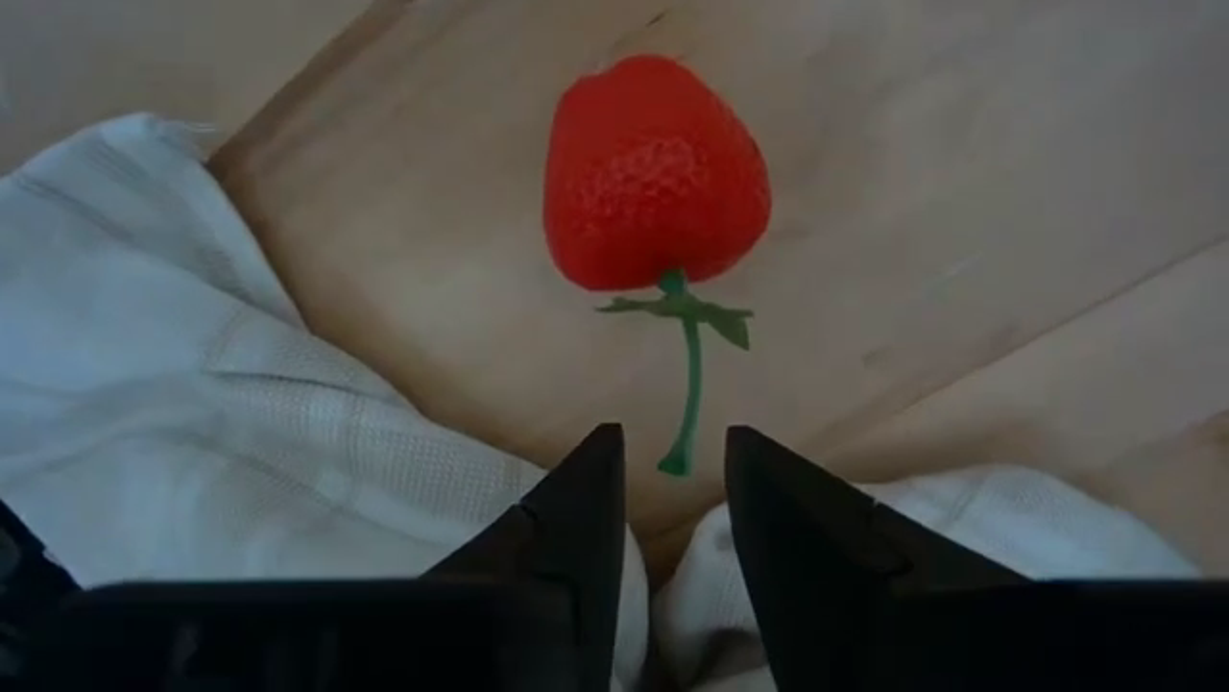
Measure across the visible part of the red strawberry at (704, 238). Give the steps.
Actual size ≈ 3.2 cm
Opposite edges: (603, 291), (770, 205)
Size in the image = √((770 − 603)² + (291 − 205)²) = 188 px
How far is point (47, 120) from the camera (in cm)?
12.2
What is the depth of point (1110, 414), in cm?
15.6
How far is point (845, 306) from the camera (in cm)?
14.2
